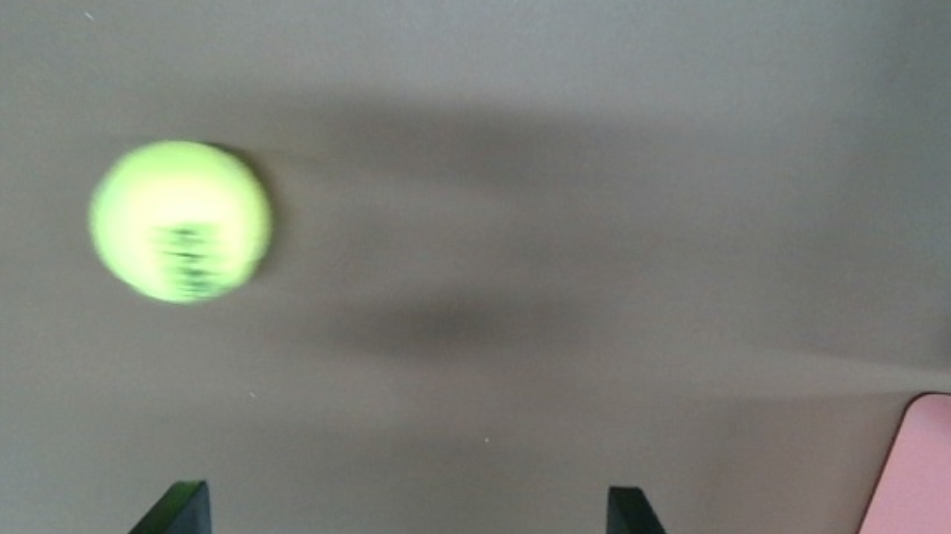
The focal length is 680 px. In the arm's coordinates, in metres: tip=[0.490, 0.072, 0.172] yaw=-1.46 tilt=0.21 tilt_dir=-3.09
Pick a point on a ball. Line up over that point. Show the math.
Ball: at (180, 222)
Going straight down, the gripper lands at: (437, 267)
Offset right in the image ≈ -0.105 m
Offset up in the image ≈ 0.035 m
Image right, in the arm's axes = (cos(yaw), sin(yaw)) = (cos(-1.46), sin(-1.46)) = (0.111, -0.994)
Image up, in the arm's axes = (-sin(yaw), cos(yaw)) = (0.994, 0.111)
Move = offset right * image right + offset up * image up = -0.105 * (0.111, -0.994) + 0.035 * (0.994, 0.111) = (0.023, 0.108) m
Target = tip + move = (0.490, 0.072) + (0.023, 0.108) = (0.513, 0.180) m
Length of the move = sqrt(0.023^2 + 0.108^2) = 0.110 m
Lined up before the move (within 0.02 m)? 0.110 >= 0.02, so no
